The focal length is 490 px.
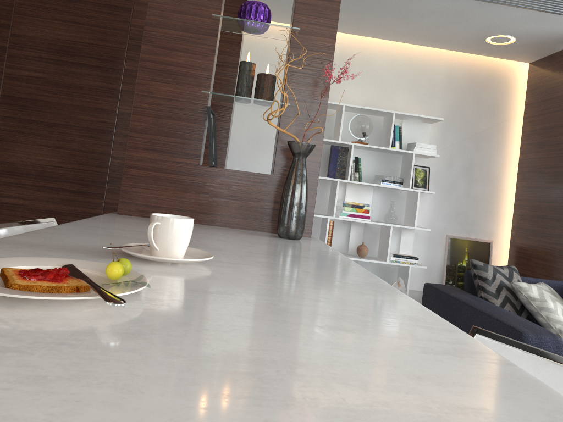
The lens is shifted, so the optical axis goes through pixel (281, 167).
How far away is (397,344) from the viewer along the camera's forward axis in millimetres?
576

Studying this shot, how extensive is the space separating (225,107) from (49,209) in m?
1.24

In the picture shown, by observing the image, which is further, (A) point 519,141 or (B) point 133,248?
(A) point 519,141

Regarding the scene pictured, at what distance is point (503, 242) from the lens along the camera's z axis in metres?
5.03

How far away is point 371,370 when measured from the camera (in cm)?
48

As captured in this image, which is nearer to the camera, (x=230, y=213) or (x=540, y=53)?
(x=230, y=213)

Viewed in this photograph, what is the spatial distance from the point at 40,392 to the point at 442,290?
8.42 ft

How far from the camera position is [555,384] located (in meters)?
0.79

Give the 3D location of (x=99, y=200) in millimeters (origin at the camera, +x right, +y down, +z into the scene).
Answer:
(-1116, 204, 2983)

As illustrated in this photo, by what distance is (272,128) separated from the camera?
4831 millimetres

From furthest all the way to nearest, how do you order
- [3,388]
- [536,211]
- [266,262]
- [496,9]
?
[536,211] > [496,9] > [266,262] > [3,388]

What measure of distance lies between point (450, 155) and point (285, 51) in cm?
199

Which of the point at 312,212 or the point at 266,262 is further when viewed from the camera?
the point at 312,212

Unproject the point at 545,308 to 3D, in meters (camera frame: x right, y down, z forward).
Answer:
(1.33, 0.71, 2.44)

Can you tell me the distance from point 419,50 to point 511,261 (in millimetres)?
2319

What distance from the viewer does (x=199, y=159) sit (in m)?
1.82

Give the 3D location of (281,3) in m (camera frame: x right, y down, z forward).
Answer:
(0.00, -1.44, 4.26)

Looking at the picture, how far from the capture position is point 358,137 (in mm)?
4690

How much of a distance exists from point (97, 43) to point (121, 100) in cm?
39

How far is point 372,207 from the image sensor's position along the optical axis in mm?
4903

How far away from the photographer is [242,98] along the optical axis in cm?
183

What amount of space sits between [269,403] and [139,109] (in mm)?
1572

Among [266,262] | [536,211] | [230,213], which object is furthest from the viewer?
[536,211]
